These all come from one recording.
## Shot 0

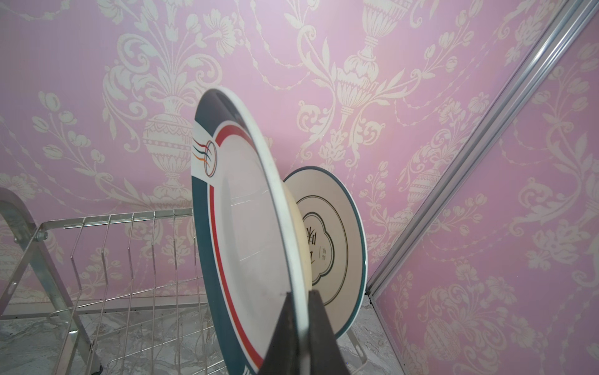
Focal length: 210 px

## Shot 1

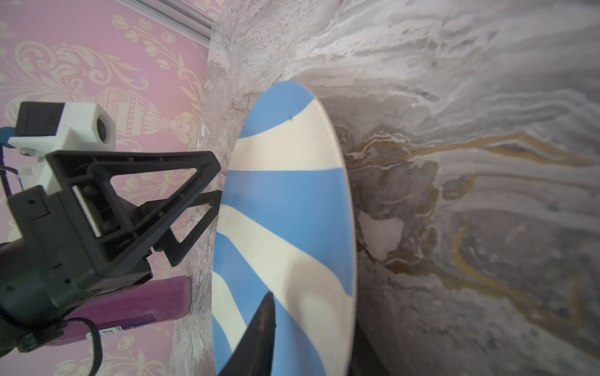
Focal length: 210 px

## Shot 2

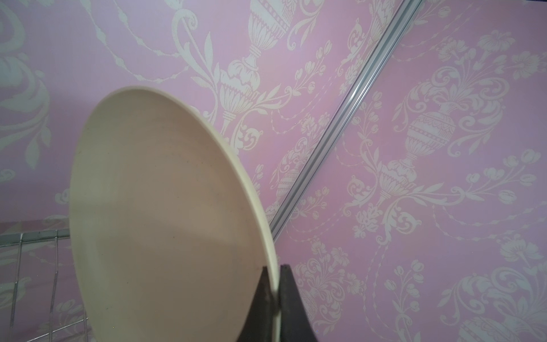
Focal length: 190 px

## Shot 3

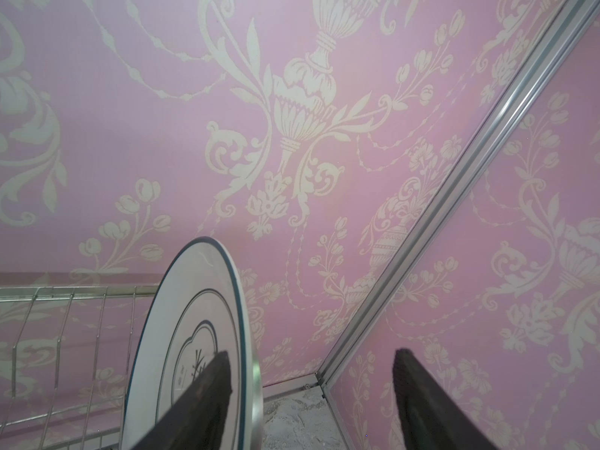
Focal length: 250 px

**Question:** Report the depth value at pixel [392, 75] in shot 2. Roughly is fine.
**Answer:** Its depth is about 19 in.

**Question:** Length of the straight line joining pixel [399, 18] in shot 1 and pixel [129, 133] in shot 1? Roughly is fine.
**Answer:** I get 19 in.

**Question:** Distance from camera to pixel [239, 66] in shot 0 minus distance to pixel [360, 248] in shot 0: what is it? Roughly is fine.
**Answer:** Roughly 4 in.

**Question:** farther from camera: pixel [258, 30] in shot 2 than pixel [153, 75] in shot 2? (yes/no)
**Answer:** yes

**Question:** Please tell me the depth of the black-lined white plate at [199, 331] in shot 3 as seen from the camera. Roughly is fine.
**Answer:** Close to 8 in.

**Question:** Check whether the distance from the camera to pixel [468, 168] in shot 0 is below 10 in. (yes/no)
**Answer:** no

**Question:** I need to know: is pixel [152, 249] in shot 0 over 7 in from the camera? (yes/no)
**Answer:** yes

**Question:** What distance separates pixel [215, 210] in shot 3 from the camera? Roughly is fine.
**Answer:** Depth: 12 in.

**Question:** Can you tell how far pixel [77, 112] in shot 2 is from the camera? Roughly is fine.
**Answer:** Estimated at 8 in.

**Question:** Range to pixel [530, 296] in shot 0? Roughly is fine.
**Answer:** I'd estimate 15 in.

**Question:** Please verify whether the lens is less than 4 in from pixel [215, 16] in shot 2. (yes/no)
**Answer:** no

